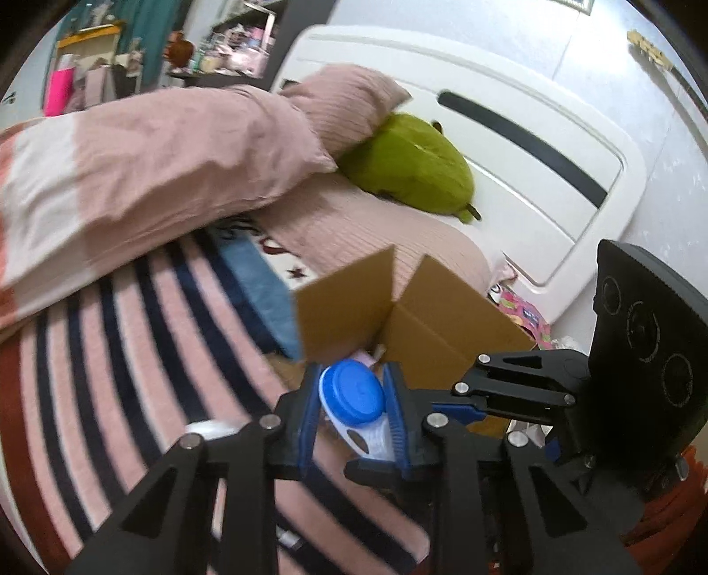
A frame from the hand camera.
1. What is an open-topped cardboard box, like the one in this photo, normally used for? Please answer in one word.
Storage
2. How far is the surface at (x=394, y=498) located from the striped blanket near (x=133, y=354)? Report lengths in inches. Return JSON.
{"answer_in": 14.1}
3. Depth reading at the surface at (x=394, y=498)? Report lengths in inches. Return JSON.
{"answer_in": 9.6}
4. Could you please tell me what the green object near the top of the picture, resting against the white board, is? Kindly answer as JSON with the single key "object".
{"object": "plush cushion"}
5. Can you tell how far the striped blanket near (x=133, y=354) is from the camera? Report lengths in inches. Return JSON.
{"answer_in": 9.9}
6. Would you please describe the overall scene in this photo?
The photo shows a bed with a white headboard, striped bedding, pink pillows and a green plush cushion. An open cardboard box sits on the bed, and in front of it a black robotic gripper is holding a white object with a blue top. Some household items can be seen in the background at the upper left.
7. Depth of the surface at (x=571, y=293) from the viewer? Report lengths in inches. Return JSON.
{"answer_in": 20.0}
